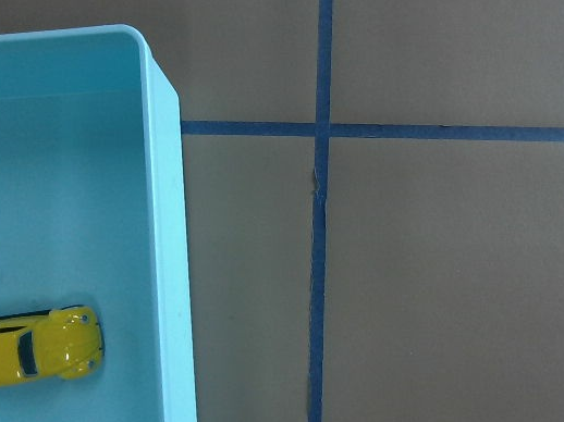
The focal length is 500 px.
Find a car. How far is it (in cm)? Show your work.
Pixel: (5, 350)
Opposite edges: (21, 314), (31, 380)
Span in pixels = √((31 − 21)² + (380 − 314)²) = 67 px
Physical span ≈ 4.8 cm
Distance from the camera = focal length × physical span / span in pixels = 500 × 4.8 / 67 = 35.8 cm
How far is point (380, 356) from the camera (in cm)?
36.5
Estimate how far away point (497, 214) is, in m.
0.366
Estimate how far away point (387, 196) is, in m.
0.369
